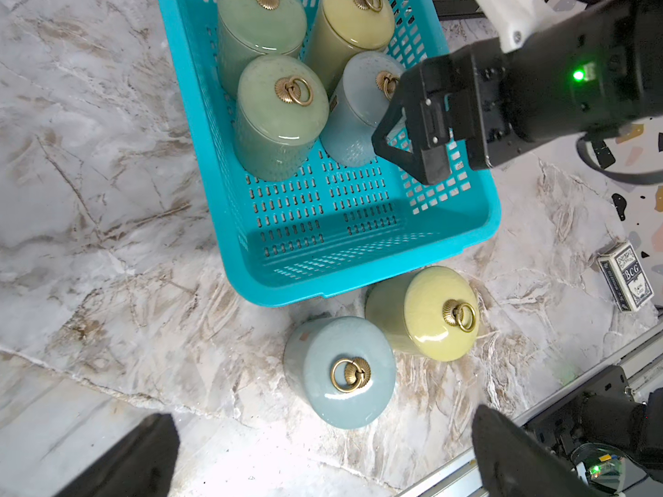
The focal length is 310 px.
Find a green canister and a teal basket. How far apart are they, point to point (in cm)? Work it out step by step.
Green canister: at (282, 97), depth ≈ 25.4 cm
Teal basket: at (328, 231), depth ≈ 34.8 cm
Difference in the image plane ≈ 10.6 cm
Depth difference = 34.8 − 25.4 = 9.4 cm
Straight-line distance = √(difference in the image plane² + depth difference²) = √(10.6² + 9.4²) = 14.2 cm
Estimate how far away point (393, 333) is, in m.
0.30
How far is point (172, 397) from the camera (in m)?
0.28
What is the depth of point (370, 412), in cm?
24.0
